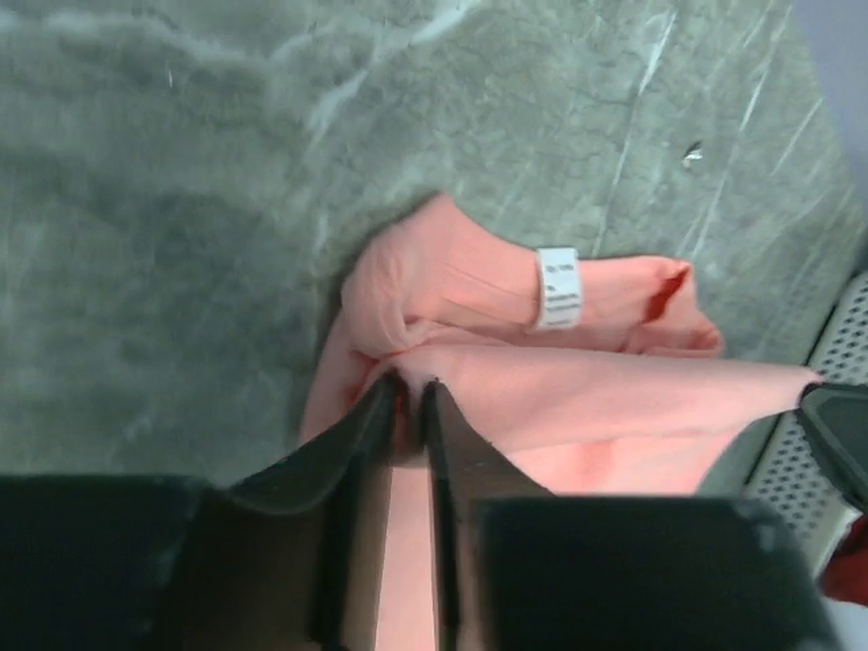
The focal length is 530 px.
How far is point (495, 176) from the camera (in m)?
0.175
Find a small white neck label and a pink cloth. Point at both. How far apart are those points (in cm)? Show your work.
Small white neck label: at (562, 301), depth ≈ 20.6 cm
Pink cloth: at (619, 403), depth ≈ 20.3 cm
Gap in the image plane ≈ 4.5 cm
Depth gap = 20.6 − 20.3 = 0.3 cm
Distance = √(gap in the image plane² + depth gap²) = √(4.5² + 0.3²) = 4.5 cm
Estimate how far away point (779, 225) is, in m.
0.356
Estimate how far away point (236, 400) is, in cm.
14.4
